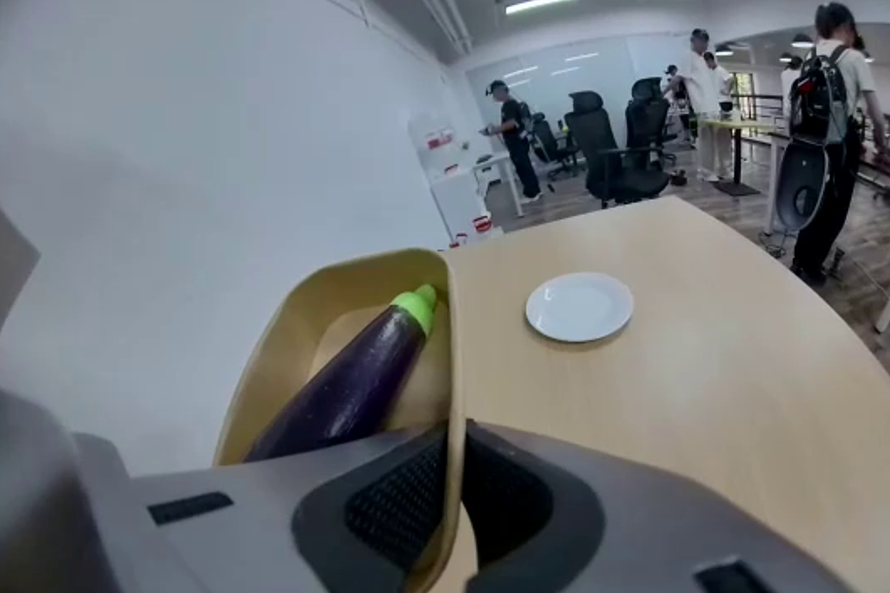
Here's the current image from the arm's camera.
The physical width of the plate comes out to 152 millimeters.
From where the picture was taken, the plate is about 335 millimeters away.
